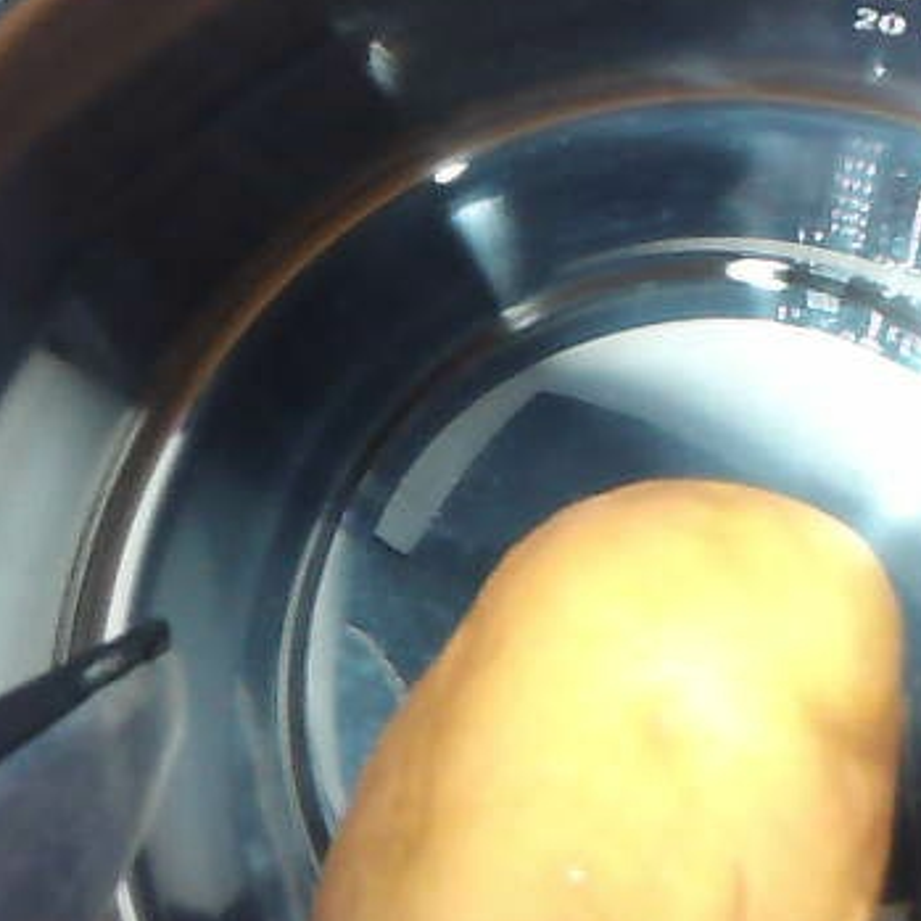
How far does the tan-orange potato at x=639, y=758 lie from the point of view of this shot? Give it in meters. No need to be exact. Maybe 0.10 metres.
